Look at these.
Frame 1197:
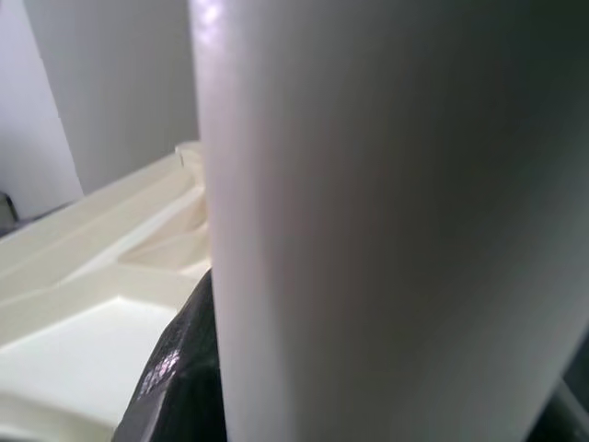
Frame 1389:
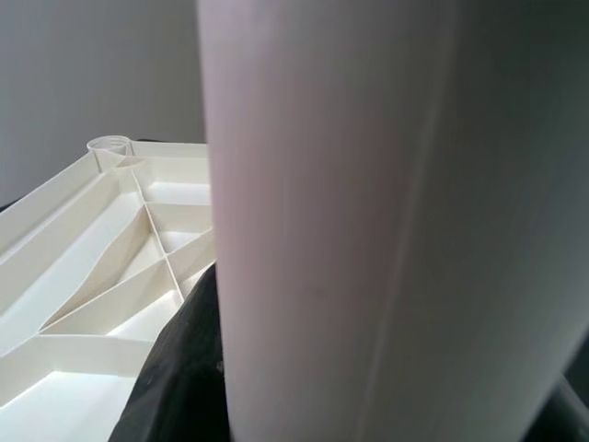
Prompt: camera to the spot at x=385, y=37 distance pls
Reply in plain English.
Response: The distance between the camera and the spot at x=385, y=37 comes out to 0.043m.

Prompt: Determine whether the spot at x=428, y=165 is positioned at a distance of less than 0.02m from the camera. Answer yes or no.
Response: No.

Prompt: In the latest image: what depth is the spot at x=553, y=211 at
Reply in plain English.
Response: Along the camera's viewing axis, the spot at x=553, y=211 is 0.050m out.

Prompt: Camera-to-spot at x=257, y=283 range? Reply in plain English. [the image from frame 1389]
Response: From where the picture was taken, the spot at x=257, y=283 is about 0.059m away.

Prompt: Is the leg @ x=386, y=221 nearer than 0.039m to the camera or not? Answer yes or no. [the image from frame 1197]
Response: No.

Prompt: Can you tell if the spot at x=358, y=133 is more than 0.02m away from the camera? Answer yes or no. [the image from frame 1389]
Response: Yes.

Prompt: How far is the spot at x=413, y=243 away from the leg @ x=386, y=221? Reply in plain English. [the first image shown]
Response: The real-world distance between the spot at x=413, y=243 and the leg @ x=386, y=221 is approximately 0.006m.

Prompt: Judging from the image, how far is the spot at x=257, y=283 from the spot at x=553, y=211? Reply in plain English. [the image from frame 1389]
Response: Straight-line distance, the spot at x=257, y=283 to the spot at x=553, y=211: 0.044m.

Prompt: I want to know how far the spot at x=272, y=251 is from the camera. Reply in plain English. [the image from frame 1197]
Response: Along the camera's viewing axis, the spot at x=272, y=251 is 0.072m out.

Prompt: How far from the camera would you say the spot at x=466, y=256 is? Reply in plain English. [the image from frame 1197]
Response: The spot at x=466, y=256 has a depth from the camera of 0.066m.

